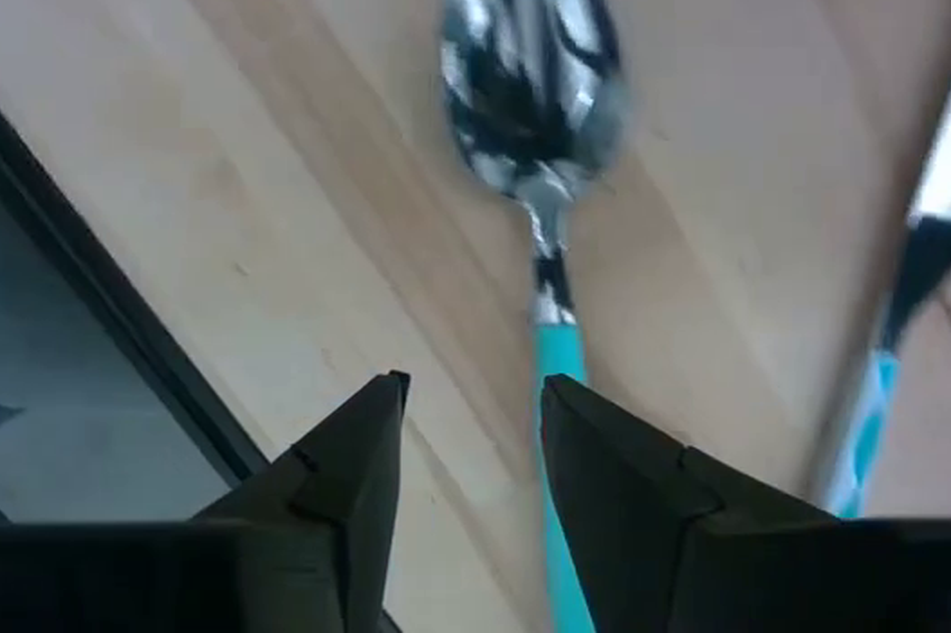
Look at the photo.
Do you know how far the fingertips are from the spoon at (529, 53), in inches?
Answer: approx. 3.0 inches
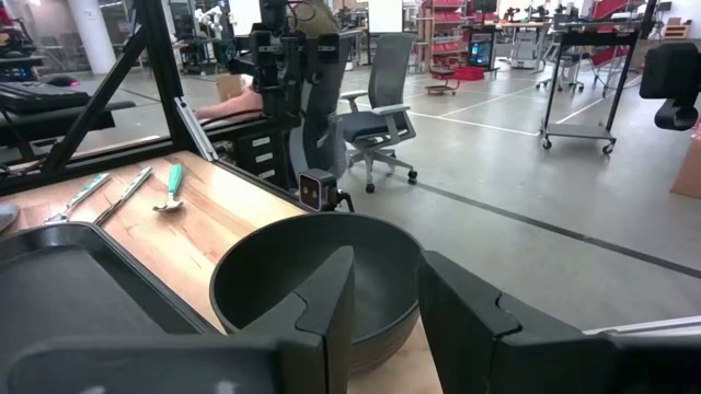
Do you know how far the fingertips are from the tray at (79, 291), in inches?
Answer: approx. 14.3 inches
